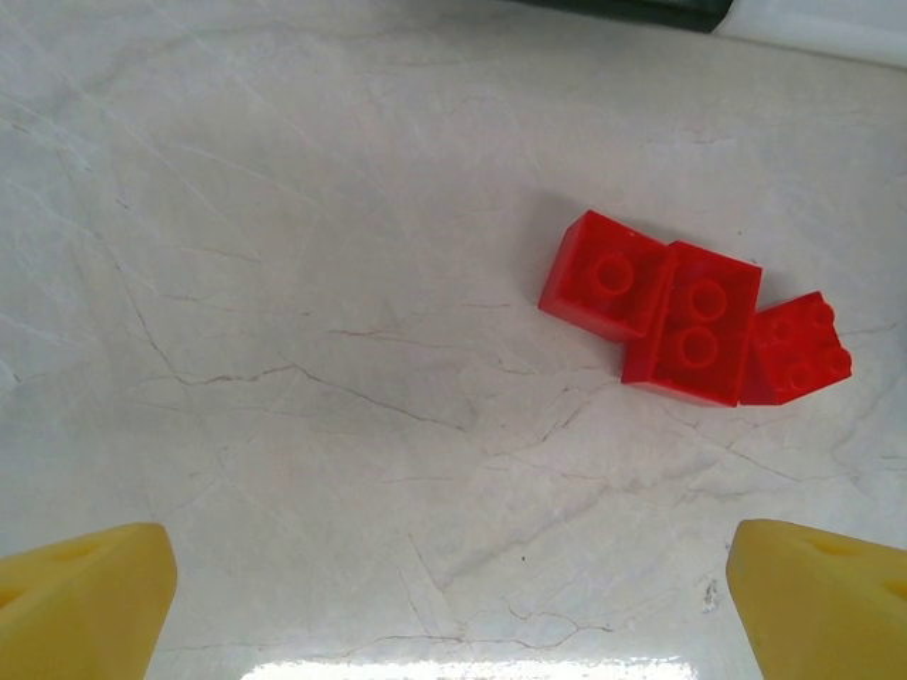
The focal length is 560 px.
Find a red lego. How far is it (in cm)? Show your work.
Location: (798, 357)
Opposite edges: (747, 366), (835, 333)
Size in the image = √((835 - 747)² + (366 - 333)²) = 94 px
Actual size ≈ 3.3 cm
Depth = focal length × actual size / size in the image = 560 × 3.3 / 94 = 19.7 cm
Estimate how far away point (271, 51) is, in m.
0.191
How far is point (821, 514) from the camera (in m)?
0.201
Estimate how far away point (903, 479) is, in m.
0.208
